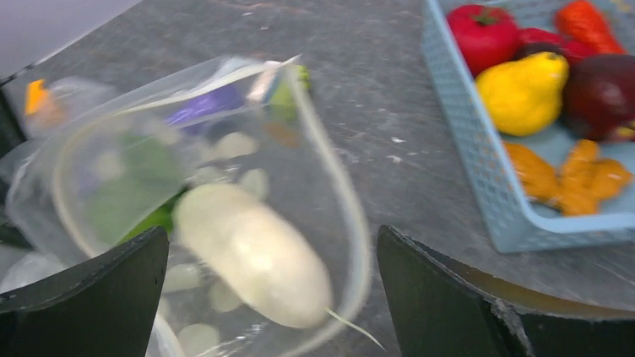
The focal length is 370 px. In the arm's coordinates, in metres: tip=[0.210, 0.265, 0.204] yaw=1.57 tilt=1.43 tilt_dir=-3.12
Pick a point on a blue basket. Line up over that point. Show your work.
Blue basket: at (527, 228)
Spot straight below the gripper: (310, 326)
Offset right in the image: about 0.162 m
Offset up in the image: about 0.048 m
Image right, in the arm's axes = (cos(yaw), sin(yaw)) = (cos(1.57), sin(1.57)) = (0.001, 1.000)
Image up, in the arm's axes = (-sin(yaw), cos(yaw)) = (-1.000, 0.001)
Move = offset right * image right + offset up * image up = 0.162 * (0.001, 1.000) + 0.048 * (-1.000, 0.001) = (-0.048, 0.162) m
New position = tip + move = (0.210, 0.265) + (-0.048, 0.162) = (0.162, 0.427) m
Length of the move = sqrt((-0.048)^2 + 0.162^2) = 0.169 m
Already lined up (within 0.02 m)? 0.169 >= 0.02, so no
